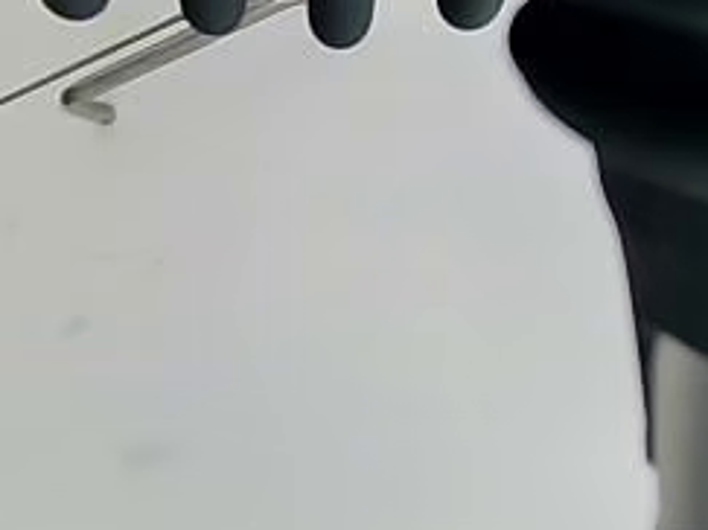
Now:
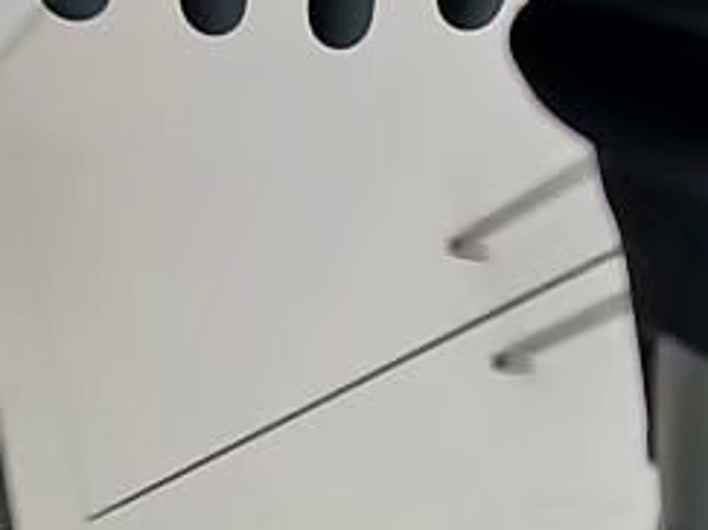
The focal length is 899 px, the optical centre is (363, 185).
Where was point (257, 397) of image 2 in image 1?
out of view
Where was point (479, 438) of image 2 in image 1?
[51, 195]
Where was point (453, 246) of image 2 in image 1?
out of view
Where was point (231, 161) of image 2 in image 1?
out of view
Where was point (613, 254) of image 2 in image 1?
out of view
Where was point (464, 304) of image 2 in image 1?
[63, 54]
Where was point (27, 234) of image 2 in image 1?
out of view
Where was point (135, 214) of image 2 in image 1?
out of view
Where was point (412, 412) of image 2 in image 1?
out of view
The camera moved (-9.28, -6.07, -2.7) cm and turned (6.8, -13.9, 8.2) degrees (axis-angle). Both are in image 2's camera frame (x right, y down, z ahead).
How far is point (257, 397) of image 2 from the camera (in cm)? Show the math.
Match in image 1: out of view, so can't triangulate
Depth ≈ 56.6 cm
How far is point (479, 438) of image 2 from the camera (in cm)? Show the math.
Match in image 1: (51, 195)
Lens distortion: small
Without the rotation = (51, 195) rotated by (-6.8, 13.9, -8.2) degrees = (290, 327)
Parallax in x = 290 - 479 = -189 px
Pixels from centre = 290 - 363 = -73 px
Depth = (focal length × move right - pixels from centre × move ahead) / parallax = (899 × (-9.28) - (-73) × (-2.7)) / (-189) = (-8342.72 - 197.1) / (-189) = -8539.82 / (-189) = 45.2 cm
